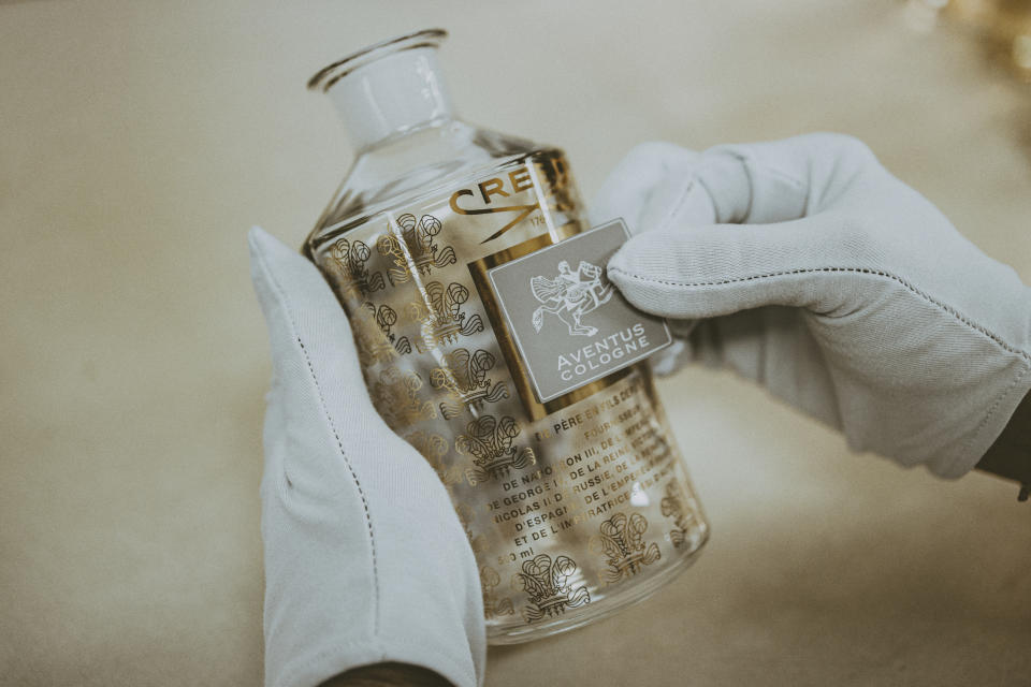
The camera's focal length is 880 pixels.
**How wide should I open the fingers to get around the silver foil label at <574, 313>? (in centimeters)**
4.1

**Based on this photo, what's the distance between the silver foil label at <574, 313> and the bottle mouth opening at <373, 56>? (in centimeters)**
9.8

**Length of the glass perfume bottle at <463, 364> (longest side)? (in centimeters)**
18.3

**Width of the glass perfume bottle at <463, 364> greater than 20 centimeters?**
no

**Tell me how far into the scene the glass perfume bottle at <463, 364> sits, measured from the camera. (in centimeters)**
25.5

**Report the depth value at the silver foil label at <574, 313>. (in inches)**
10.0

